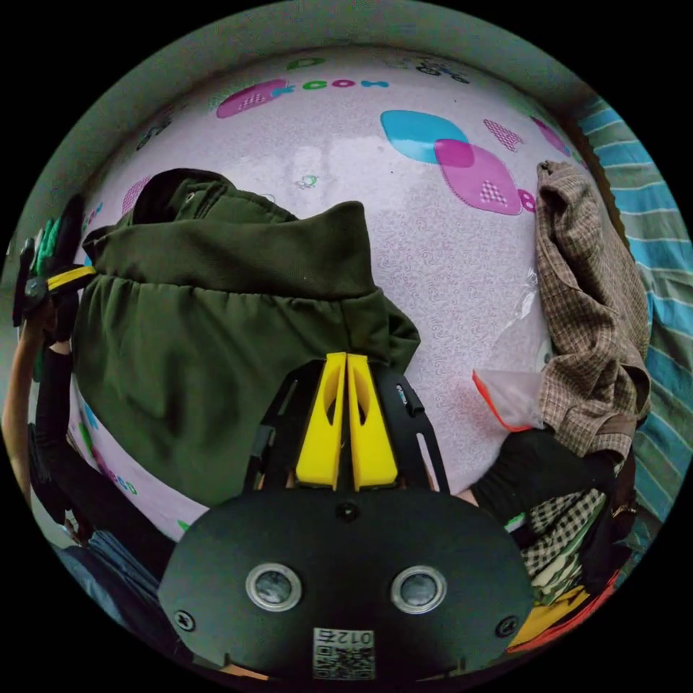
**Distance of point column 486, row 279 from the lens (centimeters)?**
16.2 cm

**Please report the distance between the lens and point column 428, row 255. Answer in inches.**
6.3 in

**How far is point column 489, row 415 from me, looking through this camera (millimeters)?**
179 mm

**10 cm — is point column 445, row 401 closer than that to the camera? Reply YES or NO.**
NO

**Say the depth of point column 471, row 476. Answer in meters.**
0.189 m

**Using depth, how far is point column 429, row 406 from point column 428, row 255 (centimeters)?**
13.7 cm

